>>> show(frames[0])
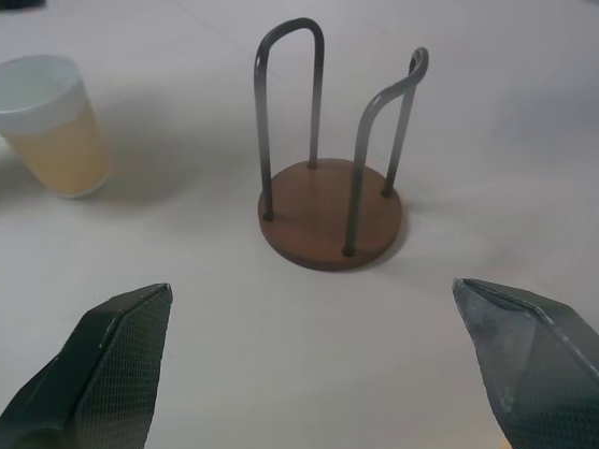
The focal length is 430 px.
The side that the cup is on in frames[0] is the left.
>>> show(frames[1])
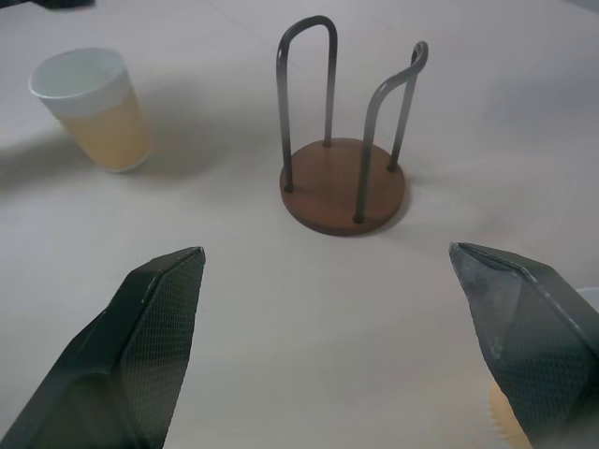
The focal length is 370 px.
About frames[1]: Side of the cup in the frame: left.
